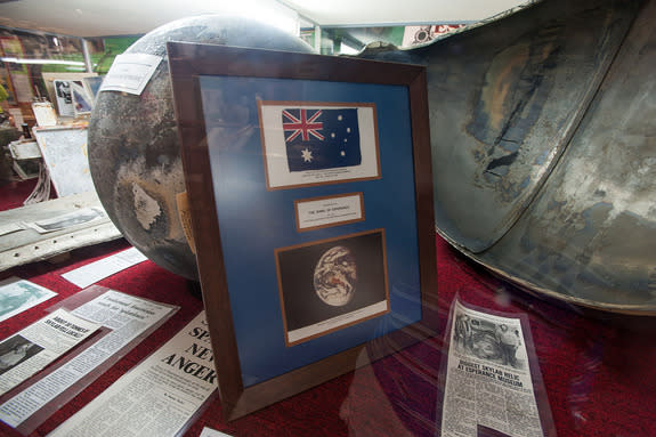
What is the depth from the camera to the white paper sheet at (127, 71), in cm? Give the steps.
Edges: (99, 91), (162, 58)
True size across the view ~ 14.0 cm
Apparent size = sqrt((162 - 99)**2 + (91 - 58)**2) = 71 px
Focal length ~ 280 px
Distance from the camera = focal length * true size / apparent size = 280 * 14.0 / 71 = 55.2 cm
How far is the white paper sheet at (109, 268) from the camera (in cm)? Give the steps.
Edges: (69, 282), (142, 254)
True size across the view ~ 27.0 cm
Apparent size = sqrt((142 - 69)**2 + (282 - 254)**2) = 78 px
Distance from the camera = focal length * true size / apparent size = 280 * 27.0 / 78 = 96.9 cm
